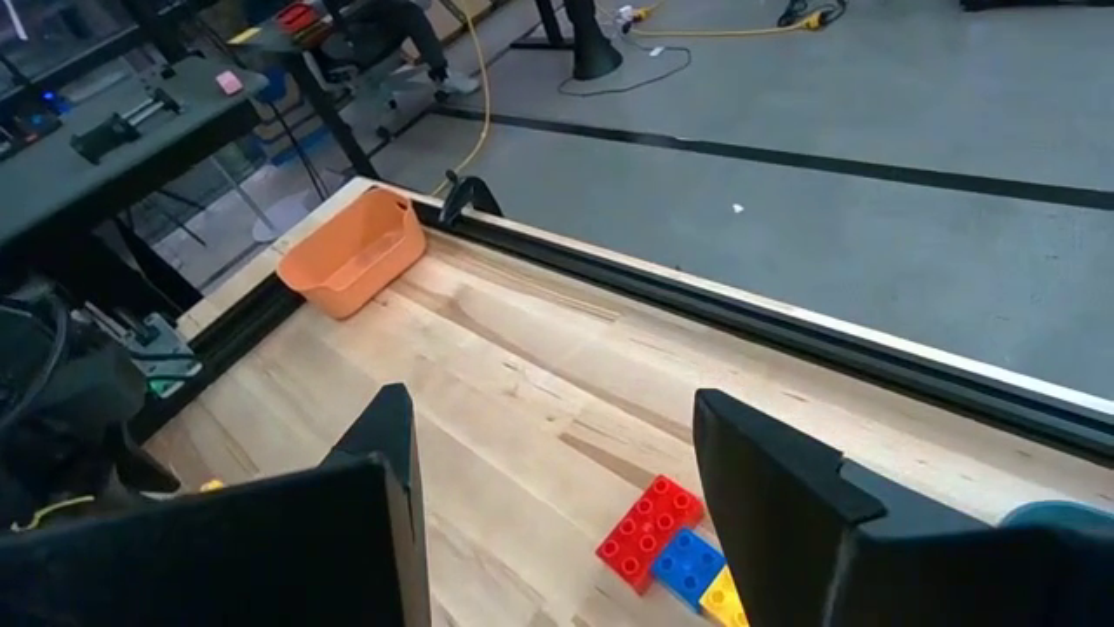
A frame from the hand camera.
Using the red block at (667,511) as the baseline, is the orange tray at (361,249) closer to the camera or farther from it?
farther
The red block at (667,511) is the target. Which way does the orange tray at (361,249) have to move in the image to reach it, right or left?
right
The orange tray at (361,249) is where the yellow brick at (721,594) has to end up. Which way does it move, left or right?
left
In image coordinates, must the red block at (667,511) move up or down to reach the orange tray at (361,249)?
up
